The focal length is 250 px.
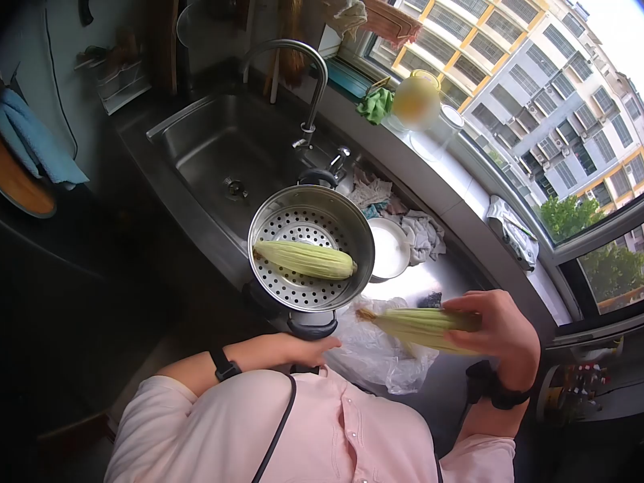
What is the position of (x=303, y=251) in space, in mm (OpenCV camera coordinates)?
(-35, 18, 466)

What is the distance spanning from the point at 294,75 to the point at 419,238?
0.61 metres

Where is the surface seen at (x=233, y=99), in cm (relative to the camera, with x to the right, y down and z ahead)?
(-37.9, -58.6, 86.9)

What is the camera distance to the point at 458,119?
521mm

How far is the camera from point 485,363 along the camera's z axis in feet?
0.83

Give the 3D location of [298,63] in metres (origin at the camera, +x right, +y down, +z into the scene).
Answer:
(-0.071, -0.504, 0.576)

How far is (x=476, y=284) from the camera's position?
2.459 ft

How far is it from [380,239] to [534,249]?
1.774ft

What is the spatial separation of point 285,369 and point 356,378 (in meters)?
0.28

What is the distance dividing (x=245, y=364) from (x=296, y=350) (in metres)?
0.09

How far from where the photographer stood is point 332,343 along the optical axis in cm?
44.5

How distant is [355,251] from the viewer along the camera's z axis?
1.758 ft

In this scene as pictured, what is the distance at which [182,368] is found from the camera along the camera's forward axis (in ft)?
0.95

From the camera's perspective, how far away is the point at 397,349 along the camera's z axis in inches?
22.02

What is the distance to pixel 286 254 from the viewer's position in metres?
0.47

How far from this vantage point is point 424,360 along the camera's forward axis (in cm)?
50.7
